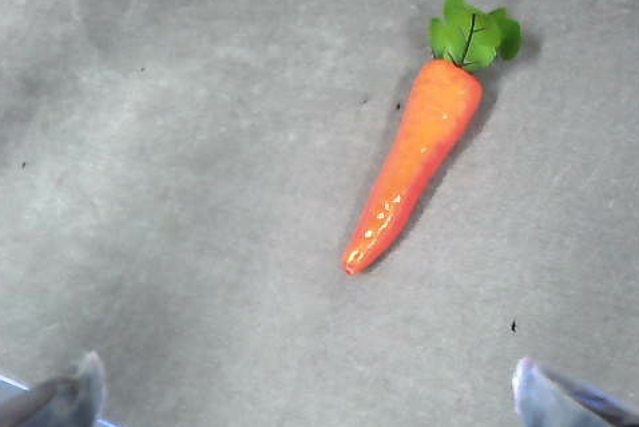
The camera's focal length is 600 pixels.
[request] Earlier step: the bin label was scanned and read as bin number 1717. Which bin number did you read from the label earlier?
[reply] Bin 1717
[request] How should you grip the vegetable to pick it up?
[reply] Gently, across its thick middle
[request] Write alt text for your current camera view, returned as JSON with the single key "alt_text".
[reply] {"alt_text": "A glossy orange carrot with green leaves on a grey surface, seen between two gripper tips"}
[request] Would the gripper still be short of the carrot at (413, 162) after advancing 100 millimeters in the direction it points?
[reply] Yes.
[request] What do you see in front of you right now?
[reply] A shiny orange carrot, probably a toy, with green leaves lies on a plain grey surface, with the tips of my gripper at the bottom corners.
